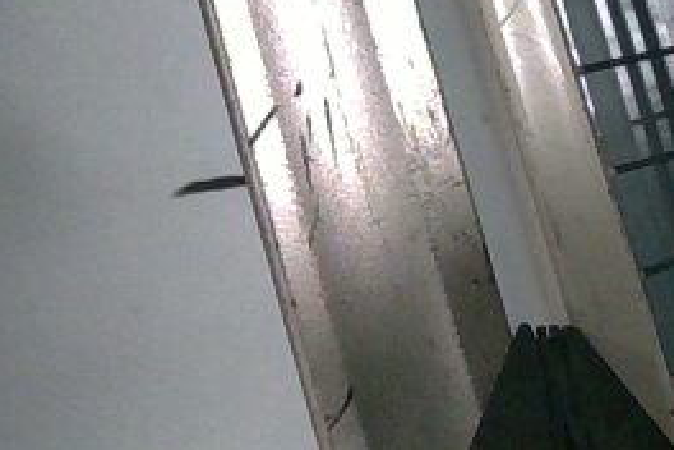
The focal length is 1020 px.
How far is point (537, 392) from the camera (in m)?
0.087
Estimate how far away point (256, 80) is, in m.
0.107
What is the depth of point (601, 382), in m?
0.087
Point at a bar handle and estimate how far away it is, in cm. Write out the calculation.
Position in the image: (282, 83)
Opposite edges: (227, 99), (425, 49)
Size in the image = √((425 - 227)² + (99 - 49)²) = 204 px
Physical size ≈ 2.2 cm
Distance from the camera = focal length · physical size / size in the image = 1020 · 2.2 / 204 = 11.0 cm
